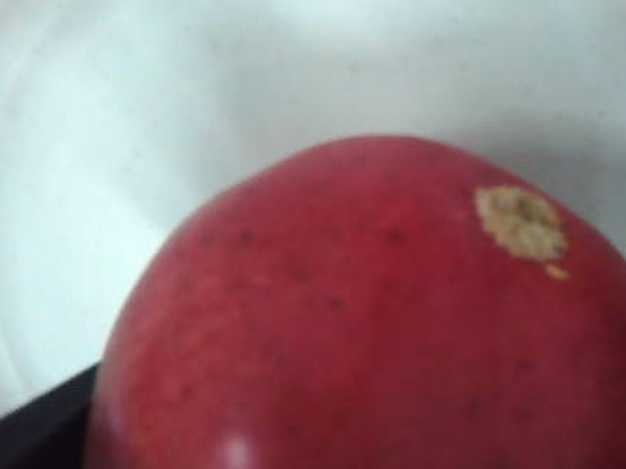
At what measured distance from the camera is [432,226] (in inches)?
2.89

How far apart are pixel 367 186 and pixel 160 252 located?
0.029 m

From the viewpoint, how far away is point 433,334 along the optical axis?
6.9cm

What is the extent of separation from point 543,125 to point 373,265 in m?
0.053

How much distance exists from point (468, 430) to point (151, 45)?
8.9cm

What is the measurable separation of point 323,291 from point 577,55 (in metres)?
0.063

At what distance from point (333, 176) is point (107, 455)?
41 millimetres

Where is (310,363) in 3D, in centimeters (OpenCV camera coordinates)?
(0.0, 1.3, 6.8)

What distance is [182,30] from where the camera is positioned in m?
0.118

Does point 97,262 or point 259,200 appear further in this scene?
point 97,262

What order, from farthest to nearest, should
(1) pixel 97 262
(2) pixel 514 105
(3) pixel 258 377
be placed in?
(1) pixel 97 262
(2) pixel 514 105
(3) pixel 258 377

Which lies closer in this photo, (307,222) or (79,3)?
(307,222)

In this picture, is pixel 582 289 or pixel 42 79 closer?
pixel 582 289

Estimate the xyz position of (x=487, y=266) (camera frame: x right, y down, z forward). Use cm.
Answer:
(2.0, 0.4, 7.2)

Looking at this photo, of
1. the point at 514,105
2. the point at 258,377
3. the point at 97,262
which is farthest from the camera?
the point at 97,262

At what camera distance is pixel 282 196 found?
7.9cm

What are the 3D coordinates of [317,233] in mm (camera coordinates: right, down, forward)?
(0, 0, 74)

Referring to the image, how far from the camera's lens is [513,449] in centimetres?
6.7

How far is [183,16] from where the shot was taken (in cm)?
11.7

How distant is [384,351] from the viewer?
0.069 m

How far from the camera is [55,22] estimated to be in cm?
12.0

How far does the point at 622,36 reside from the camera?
0.322 ft

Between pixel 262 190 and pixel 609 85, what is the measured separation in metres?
0.061
